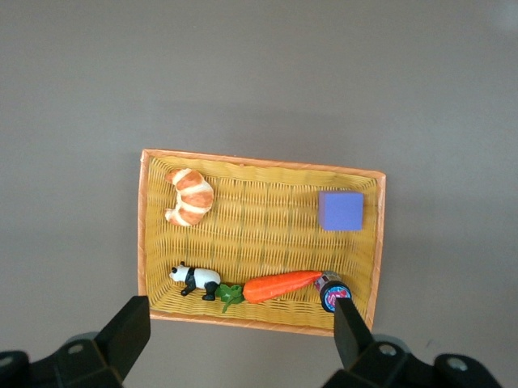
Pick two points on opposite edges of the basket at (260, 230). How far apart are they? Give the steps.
Physical span ≈ 39.5 cm
Edge pixels: (138, 232), (380, 255)
Span in the image = √((380 − 138)² + (255 − 232)²) = 243 px
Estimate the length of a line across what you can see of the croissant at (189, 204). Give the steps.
Physical span ≈ 9.6 cm
Edge pixels: (189, 169), (189, 225)
Span in the image = 225 − 169 = 56 px
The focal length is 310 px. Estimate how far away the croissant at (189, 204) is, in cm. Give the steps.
Distance from the camera = focal length × physical span ÷ span in the image = 310 × 9.6 ÷ 56 = 53.1 cm
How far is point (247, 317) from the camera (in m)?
0.534
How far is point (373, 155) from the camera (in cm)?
55.9
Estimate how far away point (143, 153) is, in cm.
50.0
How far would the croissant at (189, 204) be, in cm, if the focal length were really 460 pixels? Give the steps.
Distance from the camera = focal length × physical span ÷ span in the image = 460 × 9.6 ÷ 56 = 78.9 cm
